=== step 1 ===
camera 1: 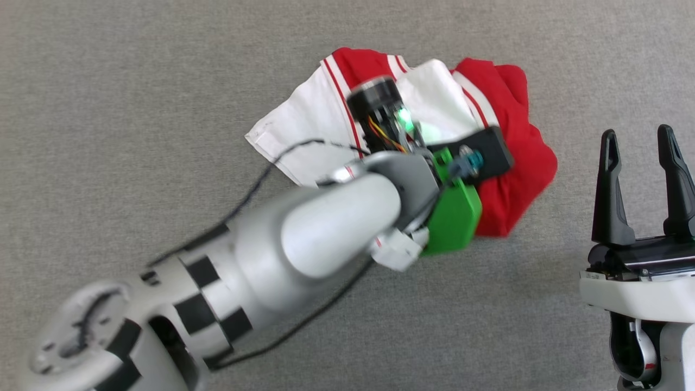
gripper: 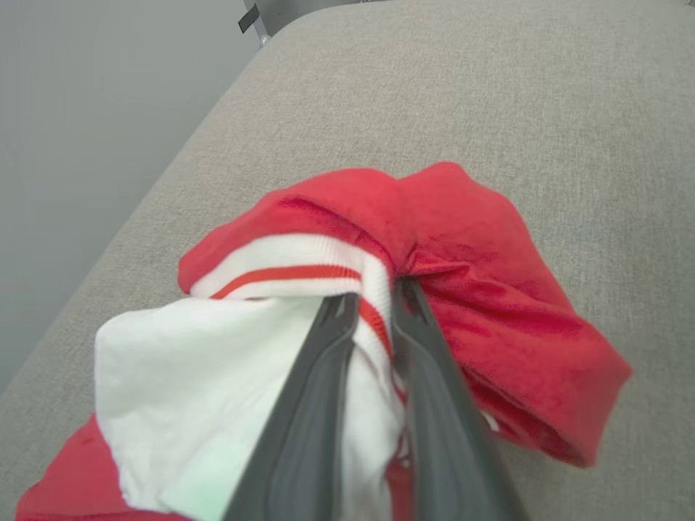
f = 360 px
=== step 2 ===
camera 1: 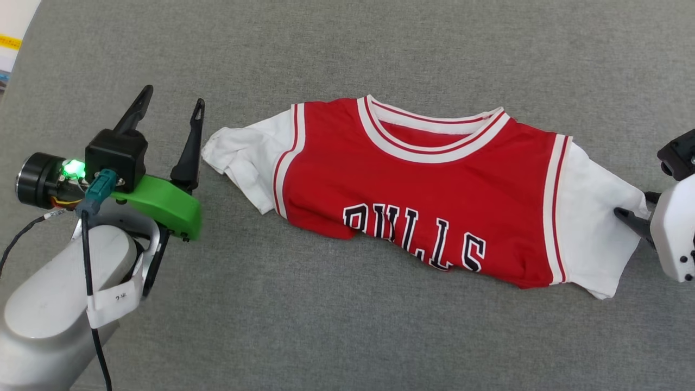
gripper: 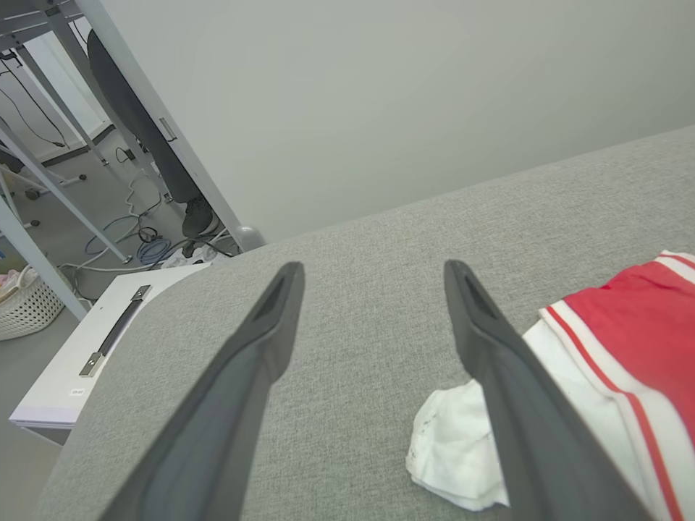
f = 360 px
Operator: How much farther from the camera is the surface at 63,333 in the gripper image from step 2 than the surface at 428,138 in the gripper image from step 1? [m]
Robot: 0.753 m
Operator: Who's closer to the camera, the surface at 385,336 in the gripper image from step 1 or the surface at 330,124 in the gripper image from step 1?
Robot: the surface at 385,336 in the gripper image from step 1
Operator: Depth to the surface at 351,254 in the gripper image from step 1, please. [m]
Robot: 0.089 m
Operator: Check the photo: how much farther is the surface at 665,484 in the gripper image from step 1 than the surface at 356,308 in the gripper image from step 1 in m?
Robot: 0.052 m
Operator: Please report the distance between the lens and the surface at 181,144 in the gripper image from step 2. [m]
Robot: 0.536 m
